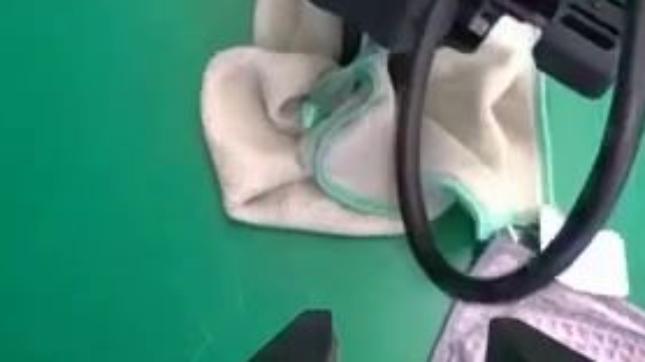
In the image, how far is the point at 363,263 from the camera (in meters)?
0.348

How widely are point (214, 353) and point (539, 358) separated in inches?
10.43

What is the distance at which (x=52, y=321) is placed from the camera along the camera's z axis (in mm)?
341

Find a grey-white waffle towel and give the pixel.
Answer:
[576,328]

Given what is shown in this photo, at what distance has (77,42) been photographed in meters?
0.384

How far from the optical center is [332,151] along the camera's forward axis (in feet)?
1.146

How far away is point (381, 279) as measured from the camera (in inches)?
13.57

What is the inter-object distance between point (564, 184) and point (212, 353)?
185 millimetres

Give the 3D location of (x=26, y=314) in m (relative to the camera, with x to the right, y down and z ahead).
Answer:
(-0.135, 0.061, 0.342)

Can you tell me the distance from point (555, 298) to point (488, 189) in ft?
0.194

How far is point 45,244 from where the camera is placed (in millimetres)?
351

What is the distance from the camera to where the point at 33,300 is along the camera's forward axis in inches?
13.54

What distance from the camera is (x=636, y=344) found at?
13.30 inches

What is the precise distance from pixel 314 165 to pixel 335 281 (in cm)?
5.5

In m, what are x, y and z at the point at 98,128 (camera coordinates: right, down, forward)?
(-0.109, -0.025, 0.370)
